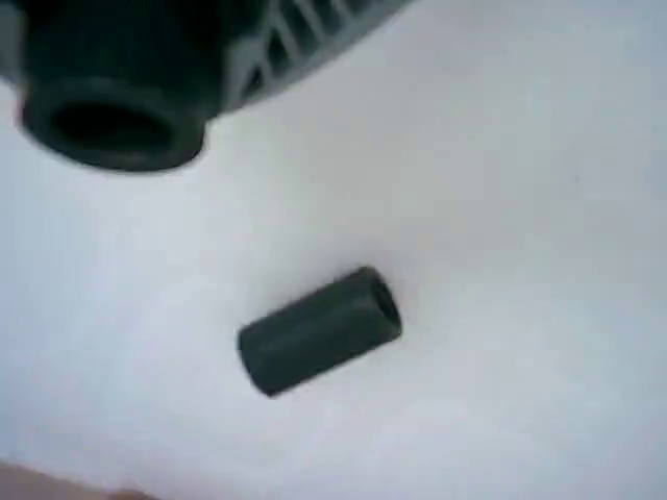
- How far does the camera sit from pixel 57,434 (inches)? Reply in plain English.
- Pixel 57,434 appears at a camera distance of 7.3 inches.
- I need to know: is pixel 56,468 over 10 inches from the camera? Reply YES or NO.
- NO
